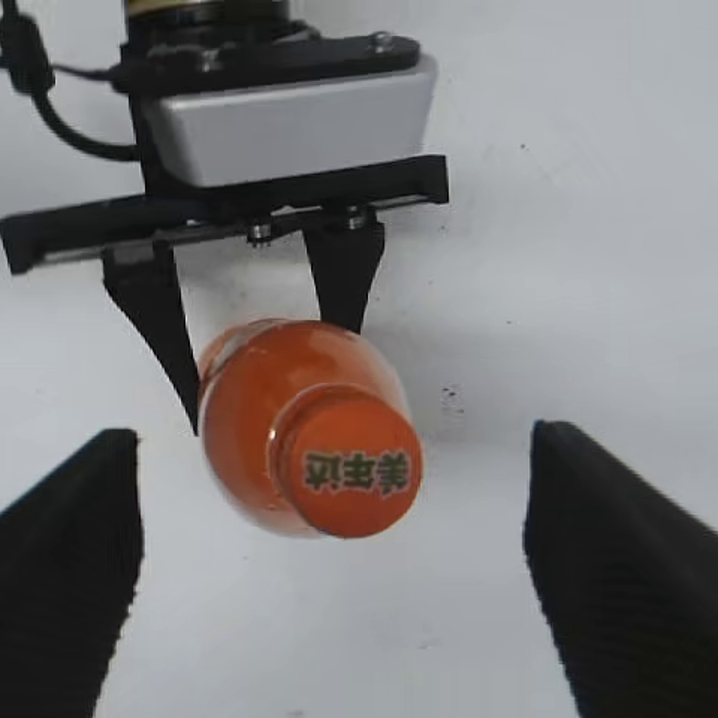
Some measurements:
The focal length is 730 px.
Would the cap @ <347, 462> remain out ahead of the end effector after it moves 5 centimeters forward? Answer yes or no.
No.
